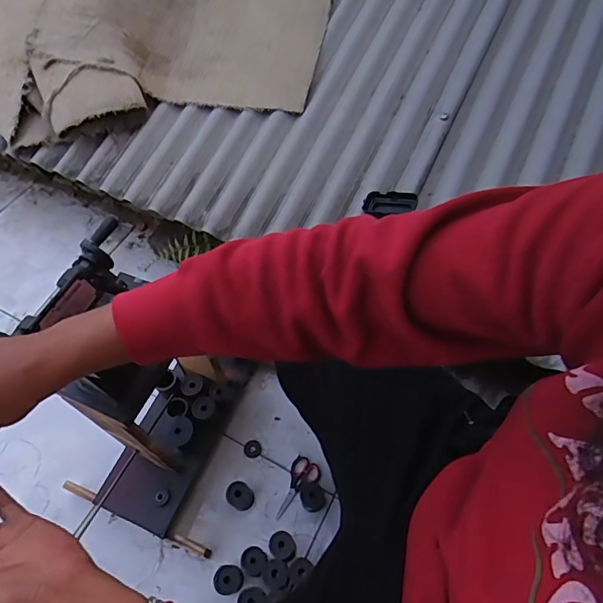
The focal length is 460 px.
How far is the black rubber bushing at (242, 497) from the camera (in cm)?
86.6
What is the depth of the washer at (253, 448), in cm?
94.2
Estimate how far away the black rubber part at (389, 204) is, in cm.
94.9
